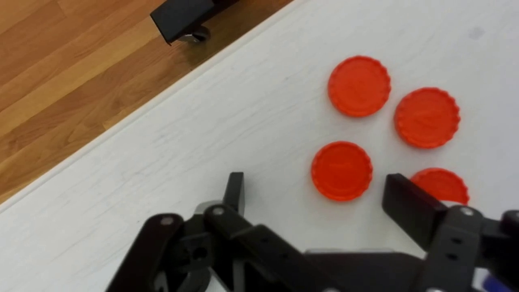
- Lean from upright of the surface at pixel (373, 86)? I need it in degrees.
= 88
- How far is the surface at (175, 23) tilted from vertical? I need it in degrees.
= 79
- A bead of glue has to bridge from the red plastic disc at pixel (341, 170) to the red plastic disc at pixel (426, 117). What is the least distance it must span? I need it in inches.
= 0.8
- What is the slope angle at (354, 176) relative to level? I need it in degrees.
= 1
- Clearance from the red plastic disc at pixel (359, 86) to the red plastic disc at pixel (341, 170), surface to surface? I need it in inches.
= 0.5
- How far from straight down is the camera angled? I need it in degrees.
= 4
